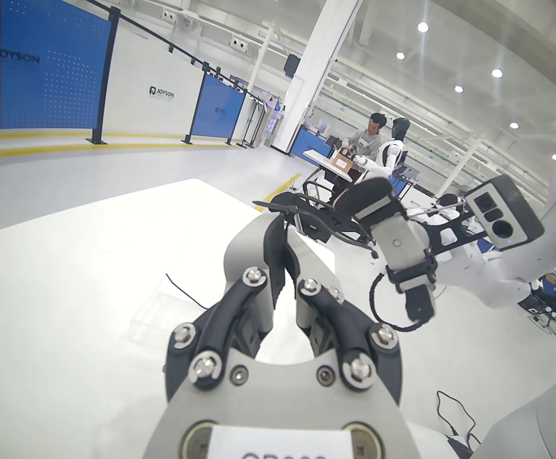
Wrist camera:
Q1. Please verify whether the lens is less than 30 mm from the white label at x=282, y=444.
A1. no

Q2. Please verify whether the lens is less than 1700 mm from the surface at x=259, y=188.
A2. no

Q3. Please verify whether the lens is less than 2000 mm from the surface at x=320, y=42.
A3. no

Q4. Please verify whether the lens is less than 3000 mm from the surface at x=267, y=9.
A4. no

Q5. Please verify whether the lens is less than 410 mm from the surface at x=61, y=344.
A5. yes

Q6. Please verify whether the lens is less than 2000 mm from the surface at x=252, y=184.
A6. no

